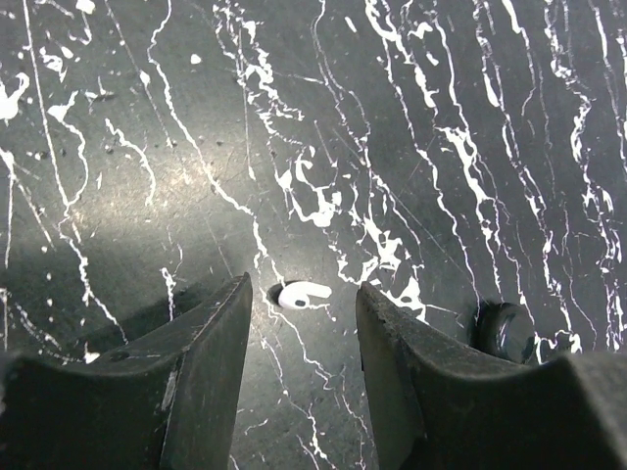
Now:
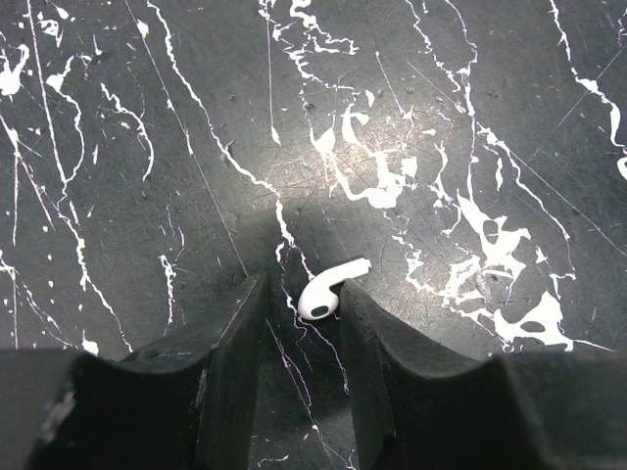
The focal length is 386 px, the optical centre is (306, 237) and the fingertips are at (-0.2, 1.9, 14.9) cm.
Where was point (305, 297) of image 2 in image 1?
[283, 295]
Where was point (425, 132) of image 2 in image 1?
[344, 176]
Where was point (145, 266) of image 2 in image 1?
[148, 279]
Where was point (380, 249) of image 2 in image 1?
[322, 255]
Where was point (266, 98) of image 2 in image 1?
[244, 145]
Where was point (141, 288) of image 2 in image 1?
[144, 298]
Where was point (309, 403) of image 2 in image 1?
[280, 374]
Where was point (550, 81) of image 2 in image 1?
[405, 150]
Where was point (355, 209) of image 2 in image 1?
[305, 227]
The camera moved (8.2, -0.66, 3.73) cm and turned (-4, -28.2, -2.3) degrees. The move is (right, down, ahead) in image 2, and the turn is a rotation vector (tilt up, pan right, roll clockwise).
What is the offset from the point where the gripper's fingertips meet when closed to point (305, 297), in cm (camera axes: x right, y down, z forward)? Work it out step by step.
Same point in image 1: (283, 295)
Lens distortion: small
Corrected for the turn = (283, 295) rotated by (4, 28.2, 2.3) degrees = (482, 274)
Shift in x = 482 - 305 = 177 px
Pixels from centre = 482 - 306 = 176 px
Depth = (focal length × move right - pixels from centre × move ahead) / shift = (386 × 8.2 - 176 × 3.73) / 177 = (3165.2 - 656.48) / 177 = 2508.72 / 177 = 14.2 cm
Right of the camera = (x - centre x) × depth / focal length = (305 - 306) × 14.2 / 386 = 0.0 cm
Down from the camera = (y - centre y) × depth / focal length = (297 - 237) × 14.2 / 386 = 2.2 cm
From the fingertips = (right, down, depth) - fingertips = (0.0, 2.2, 14.2) - (-0.2, 1.9, 14.9) = (0.2, 0.3, -0.7) cm
Would the fingertips close on that exact spot? yes
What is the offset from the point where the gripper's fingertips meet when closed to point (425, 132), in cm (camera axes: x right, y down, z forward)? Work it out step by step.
Same point in image 1: (344, 176)
Lens distortion: small
Corrected for the turn = (344, 176) rotated by (4, 28.2, 2.3) degrees = (571, 139)
Shift in x = 571 - 425 = 146 px
Pixels from centre = 571 - 306 = 265 px
Depth = (focal length × move right - pixels from centre × move ahead) / shift = (386 × 8.2 - 265 × 3.73) / 146 = (3165.2 - 988.45) / 146 = 2176.75 / 146 = 14.9 cm
Right of the camera = (x - centre x) × depth / focal length = (425 - 306) × 14.9 / 386 = 4.6 cm
Down from the camera = (y - centre y) × depth / focal length = (132 - 237) × 14.9 / 386 = -4.1 cm
From the fingertips = (right, down, depth) - fingertips = (4.6, -4.1, 14.9) - (-0.2, 1.9, 14.9) = (4.8, -6.0, 0.0) cm
Would the fingertips close on that exact spot? no
